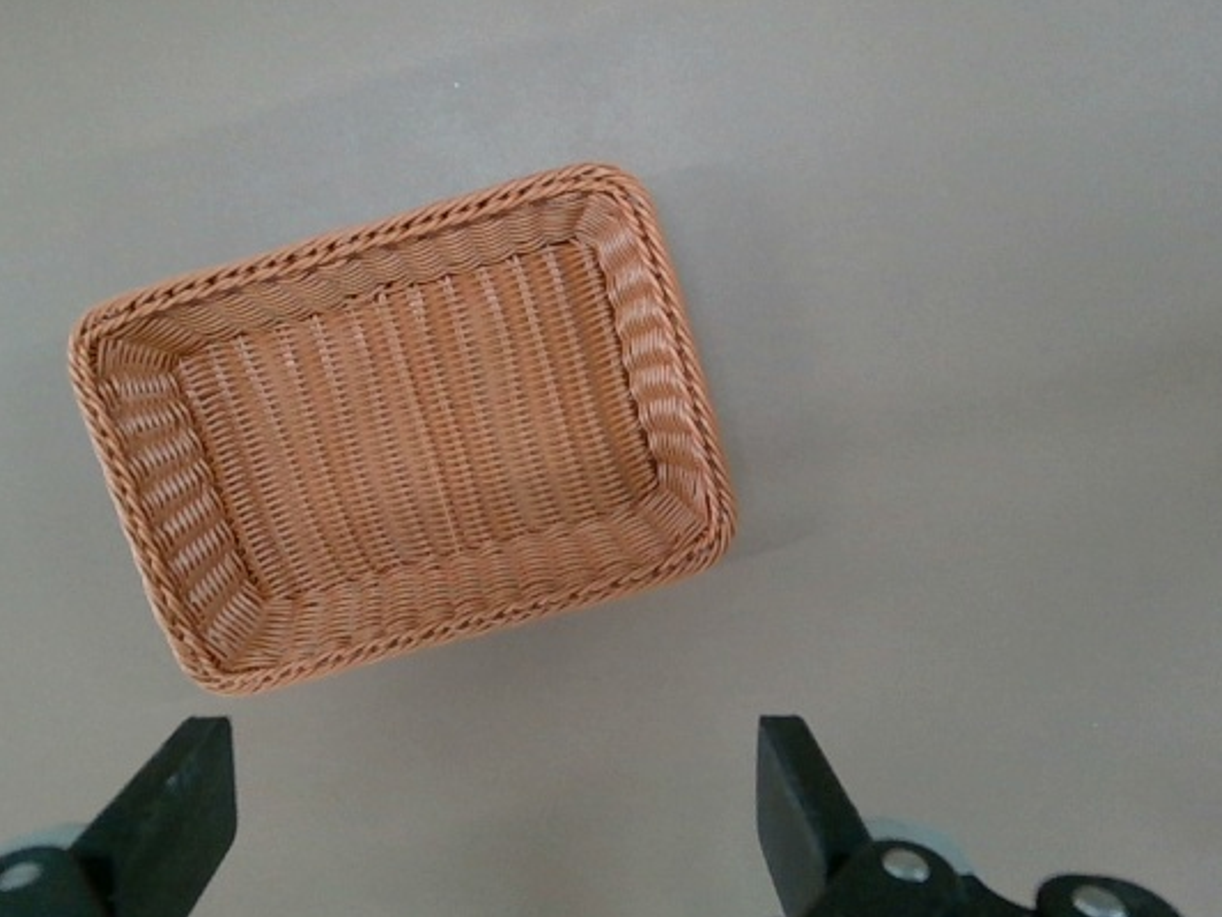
width check, the brown basket at (426, 426) vs 10 centimetres: is it wider
Return JSON.
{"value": true}

how big is the brown basket at (426, 426) lengthwise
[centimetres] Return JSON.
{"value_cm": 34.0}

What is the distance between the camera and the brown basket at (426, 426), in centimetres? Return JSON.
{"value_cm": 56.1}

